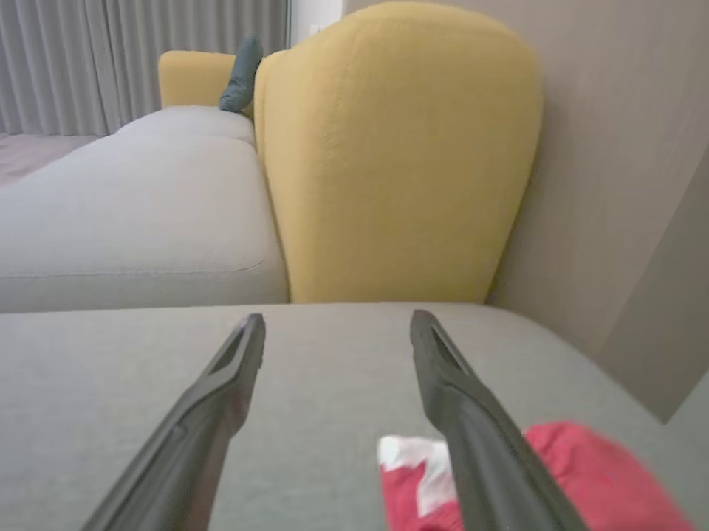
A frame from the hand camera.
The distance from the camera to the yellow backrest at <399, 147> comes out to 436 mm.
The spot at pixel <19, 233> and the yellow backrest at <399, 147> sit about 546 mm from each other.
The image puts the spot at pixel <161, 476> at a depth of 56 mm.
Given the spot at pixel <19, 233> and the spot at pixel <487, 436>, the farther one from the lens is the spot at pixel <19, 233>.
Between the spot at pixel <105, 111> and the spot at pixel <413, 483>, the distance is 3864 mm.
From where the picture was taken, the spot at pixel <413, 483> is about 202 mm away.
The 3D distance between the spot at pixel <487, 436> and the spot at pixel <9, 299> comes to 599 mm.
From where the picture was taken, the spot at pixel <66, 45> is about 2782 mm away.
